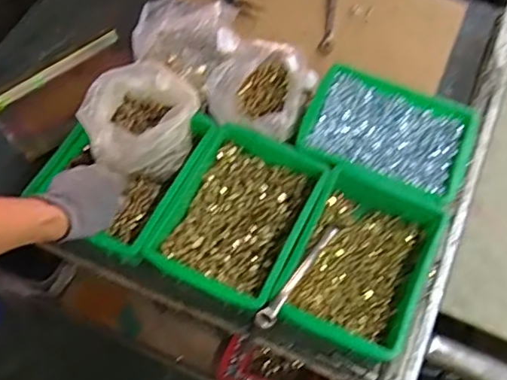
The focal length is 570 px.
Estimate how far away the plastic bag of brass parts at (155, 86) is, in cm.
80.0
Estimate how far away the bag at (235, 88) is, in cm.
88.7
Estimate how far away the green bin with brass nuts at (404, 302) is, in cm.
80.3
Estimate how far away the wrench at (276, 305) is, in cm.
77.4
